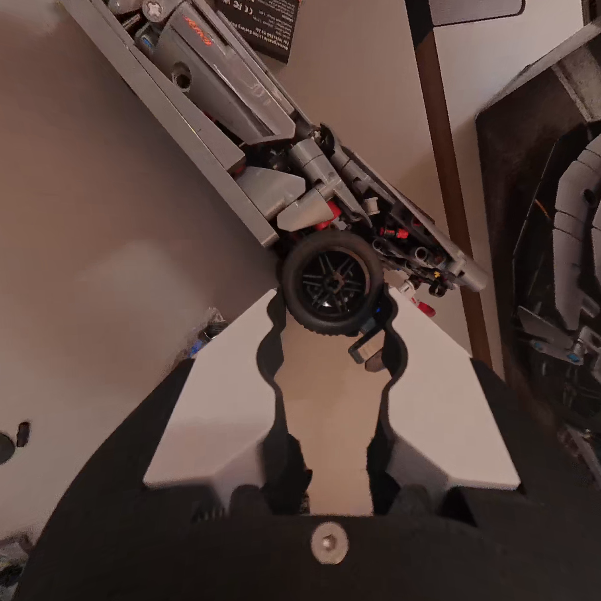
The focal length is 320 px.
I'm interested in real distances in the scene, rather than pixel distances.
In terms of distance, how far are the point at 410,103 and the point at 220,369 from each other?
10.84 inches

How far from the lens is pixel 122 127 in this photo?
0.766ft

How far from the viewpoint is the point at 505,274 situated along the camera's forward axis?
27.8cm

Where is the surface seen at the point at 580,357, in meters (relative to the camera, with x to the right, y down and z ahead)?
(0.214, 0.044, 0.219)

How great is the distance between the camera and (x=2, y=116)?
0.222 m

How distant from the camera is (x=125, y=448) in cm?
6.9

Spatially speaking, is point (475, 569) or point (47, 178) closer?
point (475, 569)

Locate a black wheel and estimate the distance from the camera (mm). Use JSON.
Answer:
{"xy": [331, 282], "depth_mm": 135}

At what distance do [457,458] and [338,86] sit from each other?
0.901ft

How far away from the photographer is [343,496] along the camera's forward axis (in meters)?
0.284

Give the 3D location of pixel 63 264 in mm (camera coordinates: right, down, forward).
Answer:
(-153, -22, 233)

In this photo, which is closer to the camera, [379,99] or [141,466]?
[141,466]

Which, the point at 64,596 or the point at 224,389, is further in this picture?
the point at 224,389

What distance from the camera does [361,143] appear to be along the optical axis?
261 mm

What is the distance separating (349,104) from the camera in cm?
25.7

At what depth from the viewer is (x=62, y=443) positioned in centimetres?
24.1

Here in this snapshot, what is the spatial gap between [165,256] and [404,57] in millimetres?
242
